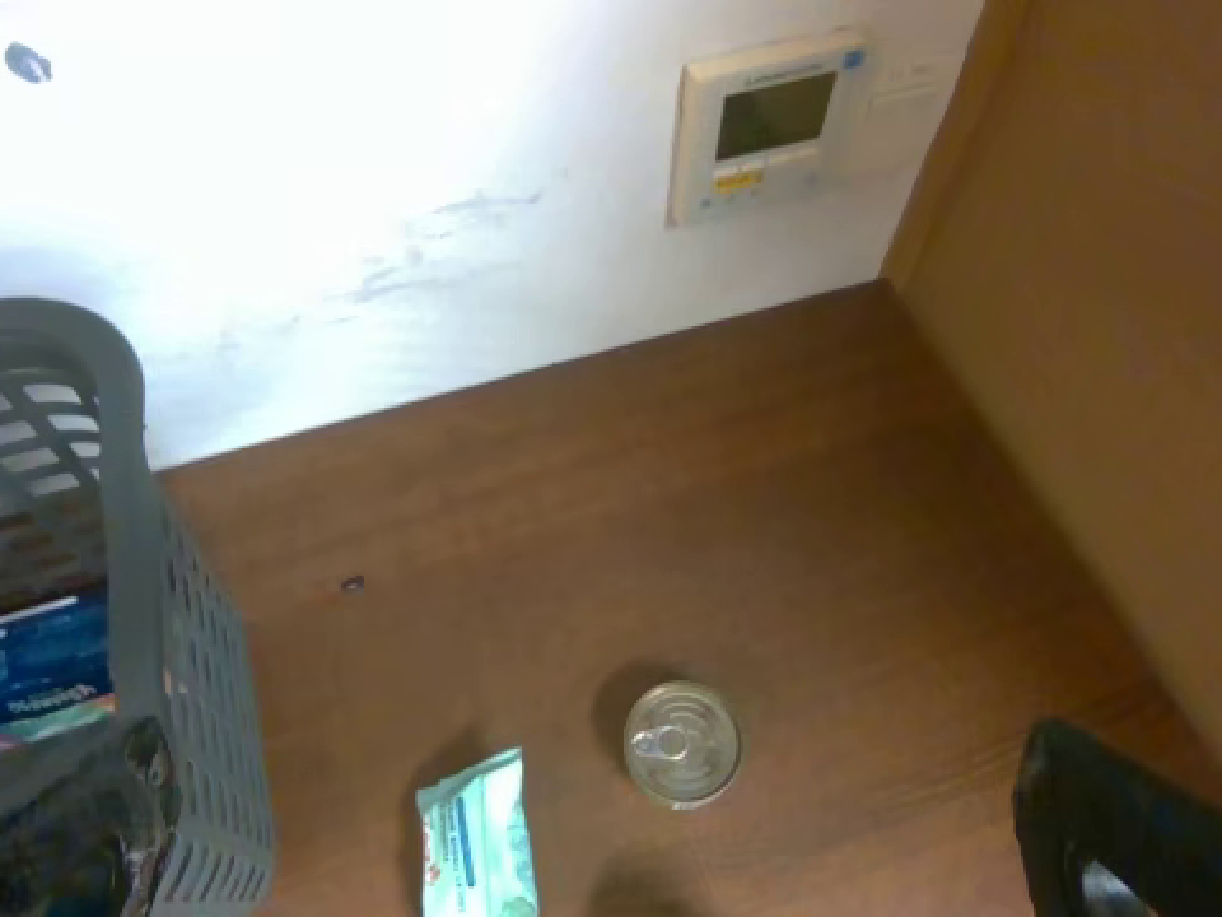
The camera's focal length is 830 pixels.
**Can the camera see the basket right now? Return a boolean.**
True

